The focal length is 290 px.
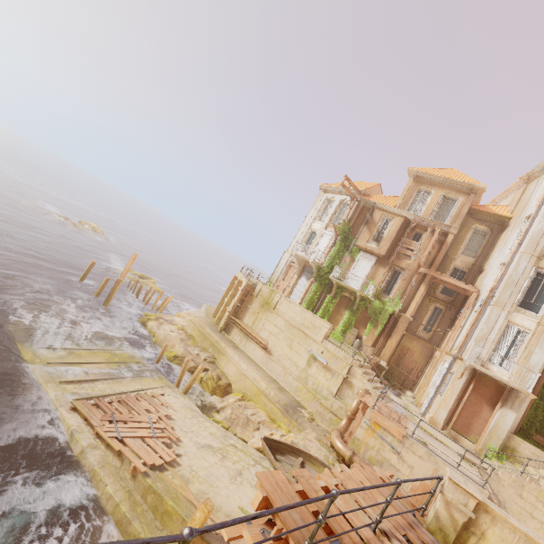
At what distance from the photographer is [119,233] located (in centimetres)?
7651

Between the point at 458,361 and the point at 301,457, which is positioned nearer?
the point at 301,457

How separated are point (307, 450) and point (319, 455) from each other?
2.30ft

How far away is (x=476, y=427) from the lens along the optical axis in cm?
1691

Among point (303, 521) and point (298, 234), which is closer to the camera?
point (303, 521)

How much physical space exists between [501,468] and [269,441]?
1159 centimetres

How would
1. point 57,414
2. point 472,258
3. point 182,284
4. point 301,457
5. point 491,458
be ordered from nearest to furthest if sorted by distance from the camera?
point 57,414, point 301,457, point 491,458, point 472,258, point 182,284

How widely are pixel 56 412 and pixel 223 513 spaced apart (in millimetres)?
8345

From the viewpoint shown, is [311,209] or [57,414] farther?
[311,209]

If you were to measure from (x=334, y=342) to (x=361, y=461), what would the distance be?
9.36 meters

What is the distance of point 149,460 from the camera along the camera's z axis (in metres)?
11.3

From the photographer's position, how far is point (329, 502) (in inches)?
145

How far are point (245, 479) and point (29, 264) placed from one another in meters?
28.8

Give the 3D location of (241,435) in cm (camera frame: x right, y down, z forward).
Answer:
(-174, 948, 1686)

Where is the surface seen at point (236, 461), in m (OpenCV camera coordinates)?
(-1.64, 8.79, 13.50)

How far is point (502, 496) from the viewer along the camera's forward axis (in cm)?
1381

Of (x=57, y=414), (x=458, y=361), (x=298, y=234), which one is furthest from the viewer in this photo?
(x=298, y=234)

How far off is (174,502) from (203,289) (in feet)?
183

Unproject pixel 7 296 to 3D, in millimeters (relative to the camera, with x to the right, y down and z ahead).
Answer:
(-18794, 1717, 20888)

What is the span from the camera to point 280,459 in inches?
566

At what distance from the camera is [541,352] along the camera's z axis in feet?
53.0

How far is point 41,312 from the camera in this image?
20445 millimetres

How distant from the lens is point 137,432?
12573mm
